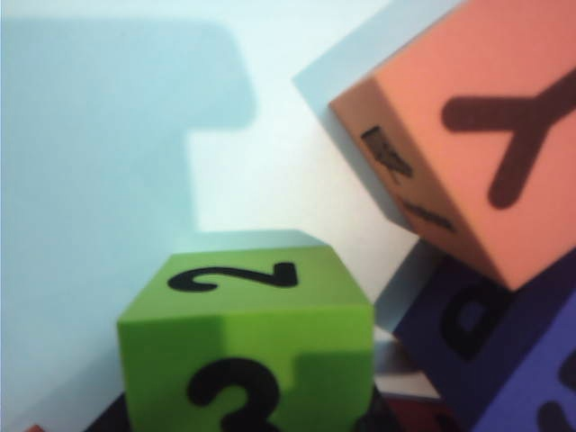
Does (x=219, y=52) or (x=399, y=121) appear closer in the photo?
(x=399, y=121)

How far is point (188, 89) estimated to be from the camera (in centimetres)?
11.6

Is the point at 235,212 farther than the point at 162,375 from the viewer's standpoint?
Yes

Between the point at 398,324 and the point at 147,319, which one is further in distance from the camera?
the point at 398,324

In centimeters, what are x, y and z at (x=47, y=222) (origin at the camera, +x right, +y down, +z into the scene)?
(-7.2, 0.2, 11.9)

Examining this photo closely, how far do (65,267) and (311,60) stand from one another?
9.5 cm

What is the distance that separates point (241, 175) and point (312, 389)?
64 millimetres

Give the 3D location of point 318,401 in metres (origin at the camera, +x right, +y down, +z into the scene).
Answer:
(0.005, 0.038, 0.083)

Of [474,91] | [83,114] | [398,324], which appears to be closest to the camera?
[474,91]

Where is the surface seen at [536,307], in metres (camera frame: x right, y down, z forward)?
(0.053, 0.020, 0.090)

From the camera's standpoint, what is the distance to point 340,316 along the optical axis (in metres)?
0.08

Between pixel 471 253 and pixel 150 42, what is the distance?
0.324 ft

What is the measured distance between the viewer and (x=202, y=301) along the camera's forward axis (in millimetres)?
85

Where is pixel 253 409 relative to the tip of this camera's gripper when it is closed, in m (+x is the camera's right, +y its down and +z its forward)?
(0.001, 0.001, -0.012)

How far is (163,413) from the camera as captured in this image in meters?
0.08

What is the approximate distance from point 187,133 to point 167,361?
0.07 m

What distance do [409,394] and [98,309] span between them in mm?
106

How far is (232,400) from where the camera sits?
8.2cm

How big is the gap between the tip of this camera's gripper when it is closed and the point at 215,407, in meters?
0.01

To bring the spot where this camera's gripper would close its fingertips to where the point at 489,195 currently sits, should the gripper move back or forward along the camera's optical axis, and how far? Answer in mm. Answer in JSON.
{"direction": "back", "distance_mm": 17}

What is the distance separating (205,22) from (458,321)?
0.11 meters

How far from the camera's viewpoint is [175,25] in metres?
0.11

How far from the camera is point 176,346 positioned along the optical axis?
0.08 m

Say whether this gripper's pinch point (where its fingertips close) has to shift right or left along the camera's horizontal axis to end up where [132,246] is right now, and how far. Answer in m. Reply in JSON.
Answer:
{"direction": "left", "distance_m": 0.040}

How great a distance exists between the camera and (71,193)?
11.8cm

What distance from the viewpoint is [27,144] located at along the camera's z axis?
0.377 feet

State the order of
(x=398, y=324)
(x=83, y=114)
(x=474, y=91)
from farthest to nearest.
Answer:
(x=398, y=324), (x=83, y=114), (x=474, y=91)
